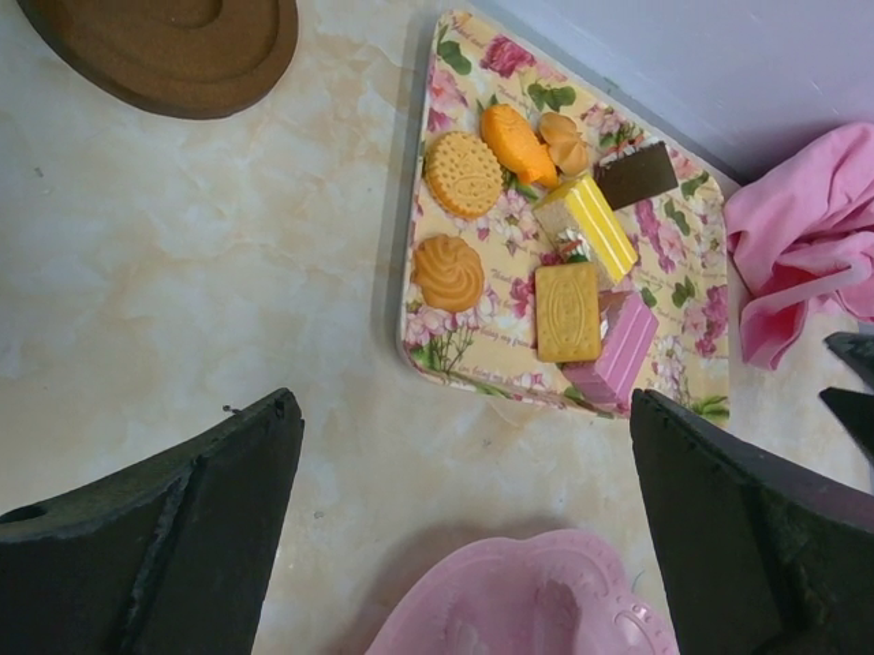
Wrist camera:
If the gripper swept sideways toward the rectangular biscuit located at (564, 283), which of its sides, right or left, would the gripper reach last, as seen from the camera? Answer: right
Would you disagree or agree with calling it a mistake to say the rectangular biscuit is left of the gripper from the camera's view? Answer: agree
